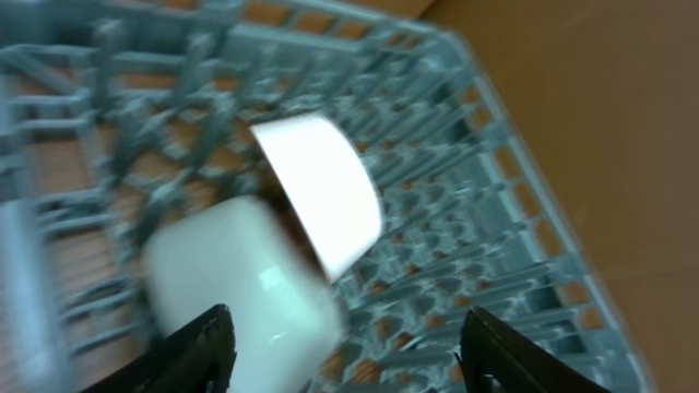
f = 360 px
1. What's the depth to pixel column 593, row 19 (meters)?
About 0.486 meters.
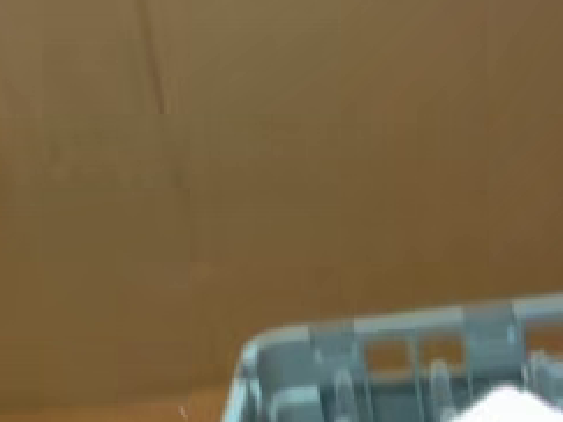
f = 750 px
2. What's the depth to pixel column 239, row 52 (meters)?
About 0.580 meters.
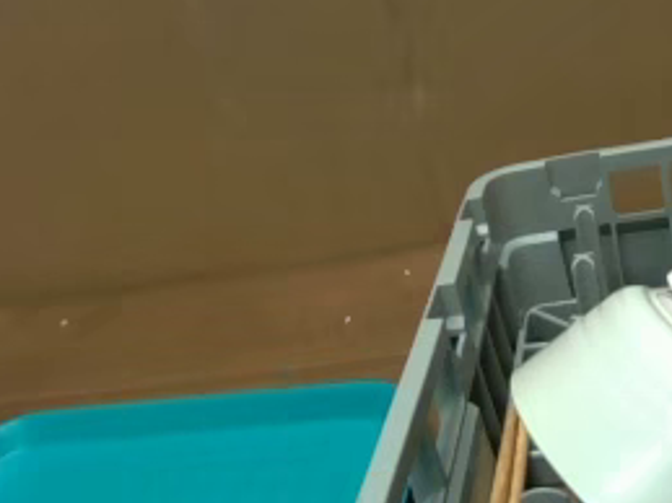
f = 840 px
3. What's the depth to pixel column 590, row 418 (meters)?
About 0.221 meters.
